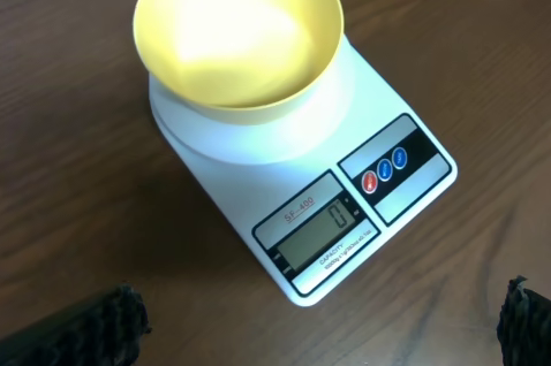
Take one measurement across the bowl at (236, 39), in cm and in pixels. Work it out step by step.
Physical size ≈ 11.5 cm
Edges: (135, 39), (340, 39)
Size in the image = 340 - 135 = 205 px
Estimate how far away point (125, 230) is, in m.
0.252
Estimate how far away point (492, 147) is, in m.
0.298
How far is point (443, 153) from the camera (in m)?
0.274
